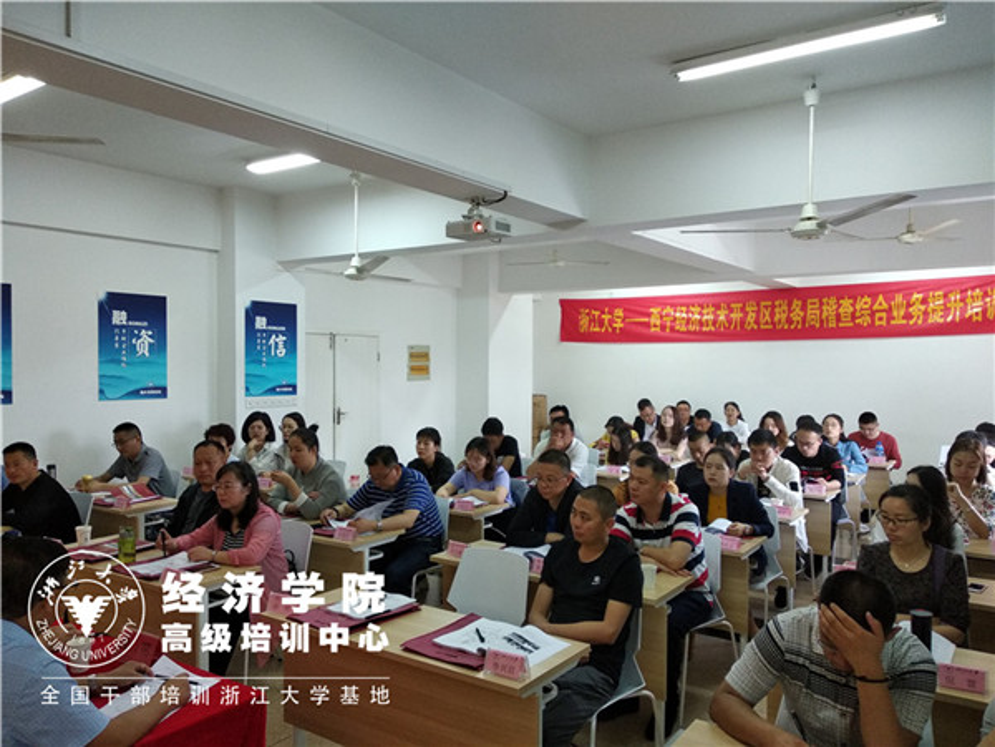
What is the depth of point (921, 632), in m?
2.314
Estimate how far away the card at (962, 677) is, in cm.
213.9
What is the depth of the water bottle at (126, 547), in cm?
365.5
